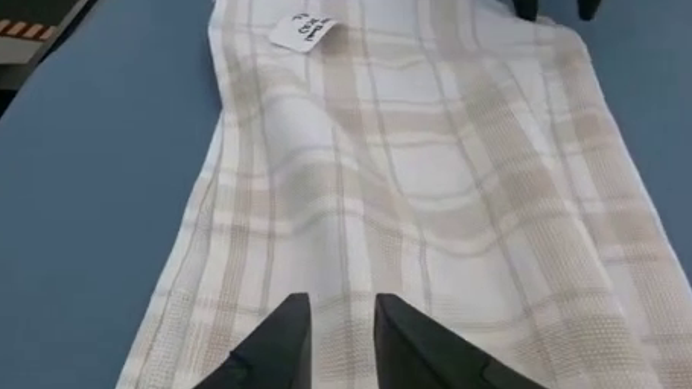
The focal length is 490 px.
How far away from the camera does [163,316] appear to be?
17.9 cm

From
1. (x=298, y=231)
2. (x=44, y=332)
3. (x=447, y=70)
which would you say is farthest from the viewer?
(x=447, y=70)

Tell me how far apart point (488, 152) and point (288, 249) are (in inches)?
4.80

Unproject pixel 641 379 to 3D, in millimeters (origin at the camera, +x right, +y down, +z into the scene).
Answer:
(106, 67, 184)

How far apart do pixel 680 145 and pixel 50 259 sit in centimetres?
33.2

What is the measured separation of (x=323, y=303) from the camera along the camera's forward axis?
0.631 feet

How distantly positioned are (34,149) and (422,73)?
8.62 inches

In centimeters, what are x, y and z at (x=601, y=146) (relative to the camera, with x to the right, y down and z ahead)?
(13.6, -2.5, 28.1)

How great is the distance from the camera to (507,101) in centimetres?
29.5

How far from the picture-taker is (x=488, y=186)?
0.819 ft

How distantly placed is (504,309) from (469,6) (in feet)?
0.792

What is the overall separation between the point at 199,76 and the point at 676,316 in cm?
25.7

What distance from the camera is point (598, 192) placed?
0.256 meters

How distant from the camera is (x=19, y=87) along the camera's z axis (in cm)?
25.6

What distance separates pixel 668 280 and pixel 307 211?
15.6 centimetres

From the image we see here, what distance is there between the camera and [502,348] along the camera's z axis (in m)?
0.189

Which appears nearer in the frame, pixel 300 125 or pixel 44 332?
pixel 44 332

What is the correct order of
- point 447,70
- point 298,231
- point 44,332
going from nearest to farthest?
point 44,332
point 298,231
point 447,70

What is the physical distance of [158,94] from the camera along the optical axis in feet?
0.873

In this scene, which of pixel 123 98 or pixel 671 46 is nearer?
pixel 123 98

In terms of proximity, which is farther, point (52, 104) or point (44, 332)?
point (52, 104)

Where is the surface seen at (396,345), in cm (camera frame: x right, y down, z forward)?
(0.9, 2.7, 8.7)

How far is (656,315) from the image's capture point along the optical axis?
0.207m
